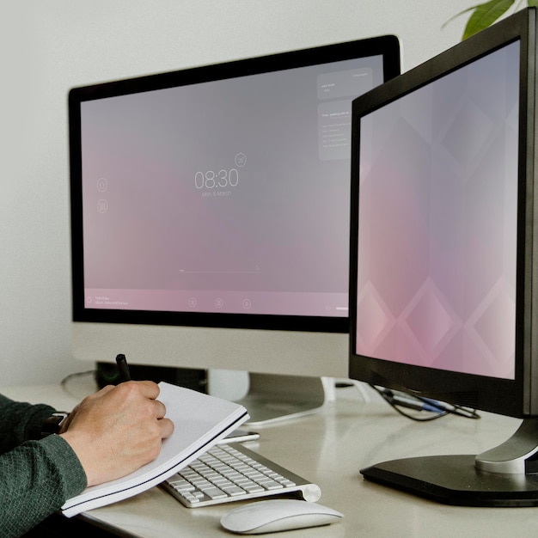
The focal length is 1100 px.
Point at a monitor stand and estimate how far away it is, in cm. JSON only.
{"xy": [272, 394], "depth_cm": 168.4}
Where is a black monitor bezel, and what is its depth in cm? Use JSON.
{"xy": [528, 273], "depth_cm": 96.9}
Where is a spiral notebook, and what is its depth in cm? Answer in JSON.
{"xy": [174, 450], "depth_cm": 113.2}
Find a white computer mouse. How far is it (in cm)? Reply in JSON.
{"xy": [278, 516], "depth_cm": 97.3}
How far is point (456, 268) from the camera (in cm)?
107.4
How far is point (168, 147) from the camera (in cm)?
159.5
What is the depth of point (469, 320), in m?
1.050
